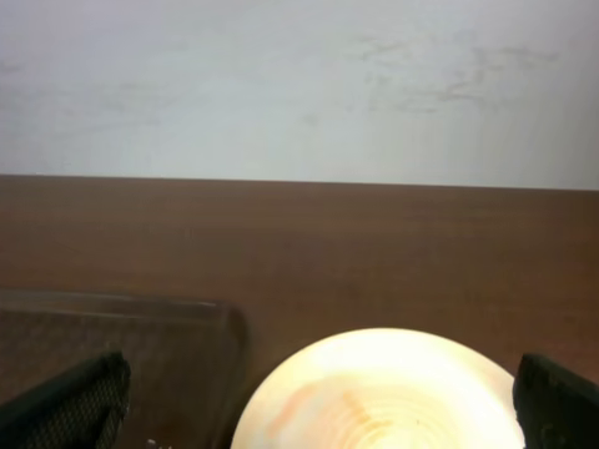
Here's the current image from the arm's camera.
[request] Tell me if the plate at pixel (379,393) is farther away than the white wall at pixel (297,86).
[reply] no
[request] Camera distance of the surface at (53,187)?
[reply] I'd say 65.0 cm.
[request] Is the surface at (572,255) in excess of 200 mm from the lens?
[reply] yes
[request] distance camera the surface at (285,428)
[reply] 25.7 cm, roughly.
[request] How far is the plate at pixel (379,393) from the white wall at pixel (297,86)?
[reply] About 42.7 cm, straight-line.
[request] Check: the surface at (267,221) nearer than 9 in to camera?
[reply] no
